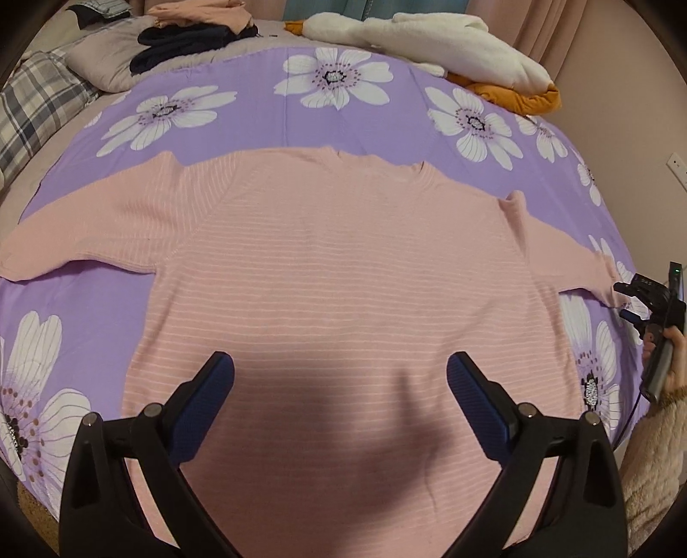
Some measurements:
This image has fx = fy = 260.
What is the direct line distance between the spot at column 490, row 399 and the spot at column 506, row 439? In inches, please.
0.7 inches
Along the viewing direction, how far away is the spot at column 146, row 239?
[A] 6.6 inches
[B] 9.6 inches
[A]
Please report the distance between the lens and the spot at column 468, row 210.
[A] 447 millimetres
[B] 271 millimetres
[B]
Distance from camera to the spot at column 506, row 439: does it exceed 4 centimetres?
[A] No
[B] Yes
[B]
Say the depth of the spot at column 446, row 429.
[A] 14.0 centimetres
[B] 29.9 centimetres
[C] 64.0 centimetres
[A]
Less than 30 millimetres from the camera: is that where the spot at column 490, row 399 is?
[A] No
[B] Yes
[A]
